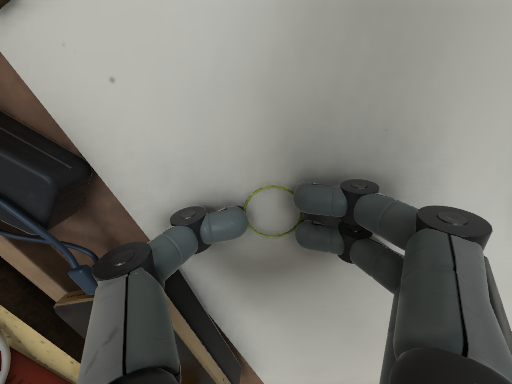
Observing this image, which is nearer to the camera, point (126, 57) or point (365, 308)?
point (126, 57)

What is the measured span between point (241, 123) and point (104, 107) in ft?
0.21

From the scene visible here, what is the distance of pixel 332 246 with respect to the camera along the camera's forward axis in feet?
0.34

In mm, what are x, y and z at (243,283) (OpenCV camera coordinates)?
(-9, 64, 145)

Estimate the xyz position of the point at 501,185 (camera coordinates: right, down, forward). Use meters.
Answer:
(0.124, -0.003, 0.105)

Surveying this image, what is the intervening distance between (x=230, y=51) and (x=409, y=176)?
0.10 meters

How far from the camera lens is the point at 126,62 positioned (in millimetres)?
89

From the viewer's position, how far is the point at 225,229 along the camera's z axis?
0.339ft

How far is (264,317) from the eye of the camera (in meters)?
0.16

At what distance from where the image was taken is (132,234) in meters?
0.14

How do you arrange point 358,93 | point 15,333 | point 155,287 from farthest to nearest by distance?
point 15,333, point 358,93, point 155,287

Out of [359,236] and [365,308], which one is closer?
[359,236]

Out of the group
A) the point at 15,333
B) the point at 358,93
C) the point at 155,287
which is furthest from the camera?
the point at 15,333

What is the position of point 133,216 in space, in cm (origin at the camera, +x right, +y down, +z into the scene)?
(-7.4, 1.5, 12.5)

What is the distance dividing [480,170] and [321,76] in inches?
3.63

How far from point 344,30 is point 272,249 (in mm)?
113

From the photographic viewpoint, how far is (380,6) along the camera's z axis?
77mm

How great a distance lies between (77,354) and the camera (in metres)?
0.16

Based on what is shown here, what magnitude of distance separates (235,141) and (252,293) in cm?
10.9

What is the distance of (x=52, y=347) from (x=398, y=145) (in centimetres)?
25.5

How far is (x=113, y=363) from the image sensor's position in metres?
0.05

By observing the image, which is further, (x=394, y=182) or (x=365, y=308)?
(x=365, y=308)

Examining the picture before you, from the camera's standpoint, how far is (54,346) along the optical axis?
14.7 cm
